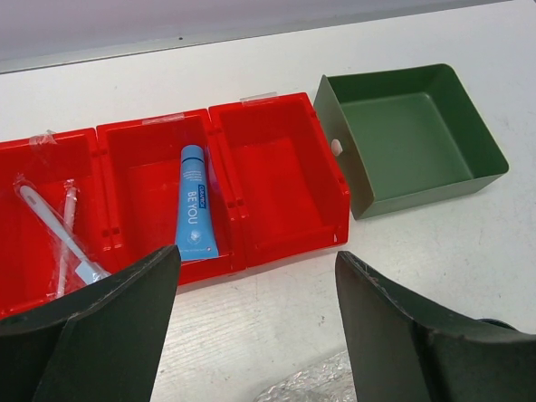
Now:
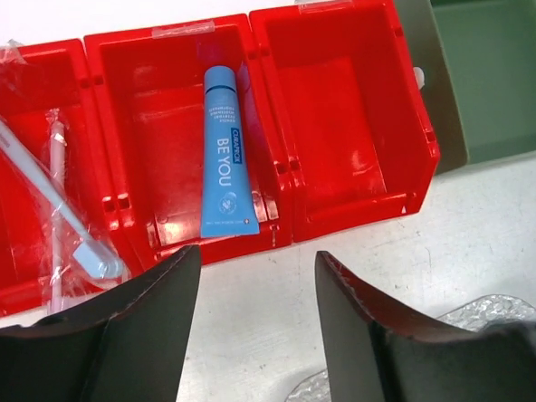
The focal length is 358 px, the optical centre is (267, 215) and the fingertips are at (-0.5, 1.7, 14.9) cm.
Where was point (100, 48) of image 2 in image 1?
[106, 133]
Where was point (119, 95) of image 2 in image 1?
[118, 165]
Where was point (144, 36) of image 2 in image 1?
[137, 124]
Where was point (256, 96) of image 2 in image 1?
[213, 159]
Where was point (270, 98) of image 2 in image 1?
[223, 160]
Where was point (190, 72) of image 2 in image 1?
[170, 149]
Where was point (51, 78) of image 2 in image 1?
[72, 156]
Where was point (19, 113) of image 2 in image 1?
[46, 182]
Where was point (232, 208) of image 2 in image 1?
[198, 240]
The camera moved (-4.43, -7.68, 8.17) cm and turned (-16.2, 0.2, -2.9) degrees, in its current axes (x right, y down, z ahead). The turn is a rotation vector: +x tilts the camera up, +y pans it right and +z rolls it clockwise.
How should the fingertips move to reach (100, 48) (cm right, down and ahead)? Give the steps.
In image 1: (106, 133)
Lens distortion: small
Corrected for the turn = (106, 133) rotated by (16.2, -0.2, 2.9) degrees = (93, 6)
Shift in y = 6 - 48 = -42 px
Pixels from centre = 6 - 215 = -209 px
Depth = (focal length · move down - pixels from centre · move ahead) / shift = (358 · (-7.68) - (-209) · 8.17) / (-42) = (-2749.44 - (-1707.53)) / (-42) = -1041.91 / (-42) = 24.8 cm
Right of the camera ≈ -11.8 cm
Down from the camera ≈ -11.8 cm
Offset = (right, down, depth) - fingertips = (-11.8, -11.8, 24.8) - (-0.5, 1.7, 14.9) = (-11.3, -13.5, 9.9) cm
Would the fingertips close on that exact spot? no
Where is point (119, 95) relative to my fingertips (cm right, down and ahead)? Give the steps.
In image 1: (118, 165)
Lens distortion: small
Corrected for the turn = (118, 165) rotated by (16.2, -0.2, 2.9) degrees = (109, 46)
Shift in y = 46 - 95 = -49 px
Pixels from centre = 46 - 215 = -169 px
Depth = (focal length · move down - pixels from centre · move ahead) / shift = (358 · (-7.68) - (-169) · 8.17) / (-49) = (-2749.44 - (-1380.73)) / (-49) = -1368.71 / (-49) = 27.9 cm
Right of the camera ≈ -11.8 cm
Down from the camera ≈ -9.5 cm
Offset = (right, down, depth) - fingertips = (-11.8, -9.5, 27.9) - (-0.5, 1.7, 14.9) = (-11.3, -11.2, 13.0) cm
Would the fingertips close on that exact spot? no
